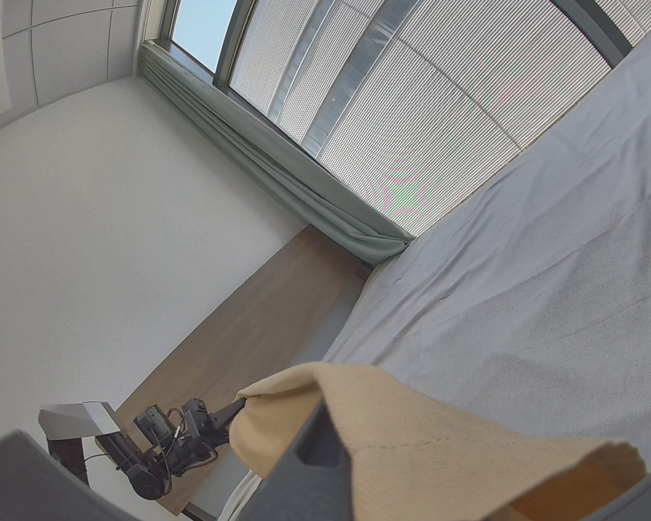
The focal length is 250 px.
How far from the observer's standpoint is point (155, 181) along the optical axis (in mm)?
1228

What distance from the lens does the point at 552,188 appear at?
1.367 ft

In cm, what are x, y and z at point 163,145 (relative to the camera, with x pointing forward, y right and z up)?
(134.9, -104.5, 68.7)

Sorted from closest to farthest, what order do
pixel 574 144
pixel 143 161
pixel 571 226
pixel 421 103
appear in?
pixel 571 226
pixel 574 144
pixel 421 103
pixel 143 161

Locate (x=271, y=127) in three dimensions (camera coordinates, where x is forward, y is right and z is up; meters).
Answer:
(1.389, -0.350, 0.793)

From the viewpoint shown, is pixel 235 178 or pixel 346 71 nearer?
pixel 346 71

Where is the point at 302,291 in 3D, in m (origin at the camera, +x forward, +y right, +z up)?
(1.258, -0.118, -0.153)

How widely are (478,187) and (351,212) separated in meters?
0.66

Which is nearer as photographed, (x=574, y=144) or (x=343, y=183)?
(x=574, y=144)

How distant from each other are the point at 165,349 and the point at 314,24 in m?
1.62

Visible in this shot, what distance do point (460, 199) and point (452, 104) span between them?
0.45 metres

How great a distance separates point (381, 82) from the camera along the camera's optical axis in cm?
95.7

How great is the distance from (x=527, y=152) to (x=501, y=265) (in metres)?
0.58

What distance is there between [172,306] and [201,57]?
69.26 inches

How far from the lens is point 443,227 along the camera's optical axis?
963mm

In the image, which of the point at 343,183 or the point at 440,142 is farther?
the point at 343,183

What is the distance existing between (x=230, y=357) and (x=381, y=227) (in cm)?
94.2

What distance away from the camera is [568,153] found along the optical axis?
41.8 cm

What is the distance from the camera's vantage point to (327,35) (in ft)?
3.09

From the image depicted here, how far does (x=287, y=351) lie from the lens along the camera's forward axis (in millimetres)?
1073

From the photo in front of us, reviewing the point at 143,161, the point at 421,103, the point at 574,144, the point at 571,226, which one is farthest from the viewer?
the point at 143,161

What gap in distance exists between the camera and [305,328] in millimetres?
1162

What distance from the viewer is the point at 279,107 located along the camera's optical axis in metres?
1.32
